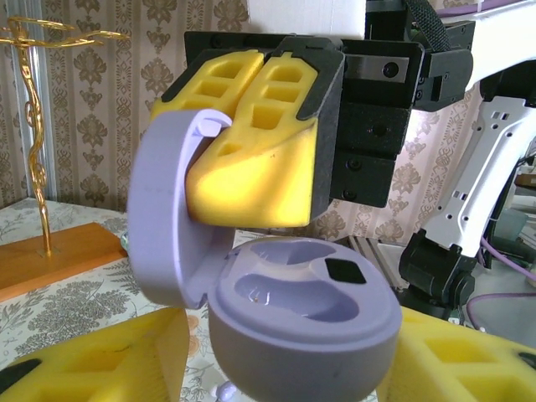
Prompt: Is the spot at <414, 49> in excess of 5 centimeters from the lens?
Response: yes

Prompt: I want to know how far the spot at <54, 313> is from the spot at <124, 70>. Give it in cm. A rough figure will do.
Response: around 49 centimeters

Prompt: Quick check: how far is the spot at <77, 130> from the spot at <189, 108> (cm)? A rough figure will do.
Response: around 75 centimeters

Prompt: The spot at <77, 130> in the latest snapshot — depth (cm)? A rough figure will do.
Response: around 72 centimeters

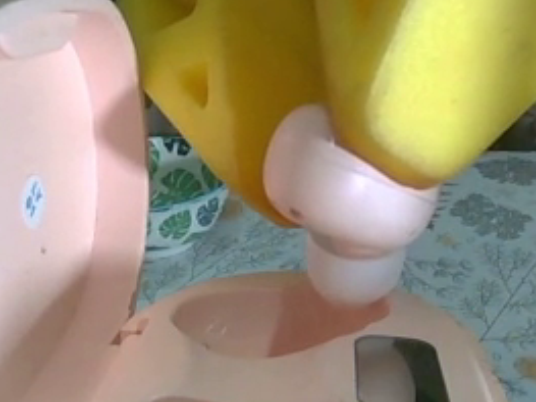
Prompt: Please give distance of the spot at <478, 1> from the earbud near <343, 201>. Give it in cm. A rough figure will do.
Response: around 2 centimeters

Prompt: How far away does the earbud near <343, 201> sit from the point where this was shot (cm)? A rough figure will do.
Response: around 8 centimeters

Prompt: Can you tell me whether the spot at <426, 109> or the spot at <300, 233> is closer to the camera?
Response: the spot at <426, 109>

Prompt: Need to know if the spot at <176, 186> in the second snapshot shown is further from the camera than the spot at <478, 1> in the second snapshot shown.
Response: yes

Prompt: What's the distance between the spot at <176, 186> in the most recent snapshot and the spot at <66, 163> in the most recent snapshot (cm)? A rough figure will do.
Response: around 50 centimeters

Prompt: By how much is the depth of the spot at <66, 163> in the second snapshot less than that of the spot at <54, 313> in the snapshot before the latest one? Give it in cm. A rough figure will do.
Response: 32 centimeters

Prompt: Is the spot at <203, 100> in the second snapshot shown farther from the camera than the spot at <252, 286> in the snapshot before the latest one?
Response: yes

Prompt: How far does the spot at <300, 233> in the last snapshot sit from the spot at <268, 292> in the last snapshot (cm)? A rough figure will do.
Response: around 48 centimeters

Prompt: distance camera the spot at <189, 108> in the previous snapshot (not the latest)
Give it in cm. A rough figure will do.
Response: around 10 centimeters

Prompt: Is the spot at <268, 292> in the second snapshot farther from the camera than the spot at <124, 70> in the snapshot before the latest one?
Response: no

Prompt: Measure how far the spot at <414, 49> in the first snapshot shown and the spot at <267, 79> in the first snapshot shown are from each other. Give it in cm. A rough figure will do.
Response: around 6 centimeters

